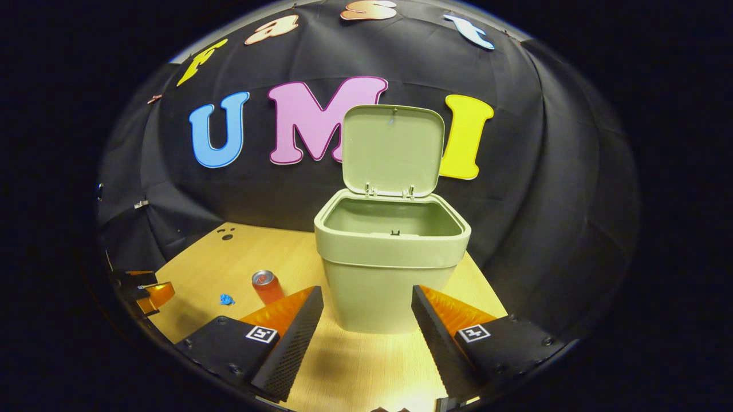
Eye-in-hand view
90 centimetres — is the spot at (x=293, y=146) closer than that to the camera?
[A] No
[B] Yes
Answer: [B]
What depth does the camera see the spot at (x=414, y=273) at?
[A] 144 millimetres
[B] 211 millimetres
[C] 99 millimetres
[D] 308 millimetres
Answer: [B]
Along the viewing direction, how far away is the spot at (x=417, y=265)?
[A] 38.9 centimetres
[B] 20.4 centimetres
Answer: [B]
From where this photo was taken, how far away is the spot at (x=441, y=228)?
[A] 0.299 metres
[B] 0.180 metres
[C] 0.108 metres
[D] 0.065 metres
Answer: [A]
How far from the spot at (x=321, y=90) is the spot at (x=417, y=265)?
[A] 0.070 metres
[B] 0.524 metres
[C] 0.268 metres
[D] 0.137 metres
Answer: [B]
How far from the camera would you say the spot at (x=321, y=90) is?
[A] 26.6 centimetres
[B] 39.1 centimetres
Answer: [B]
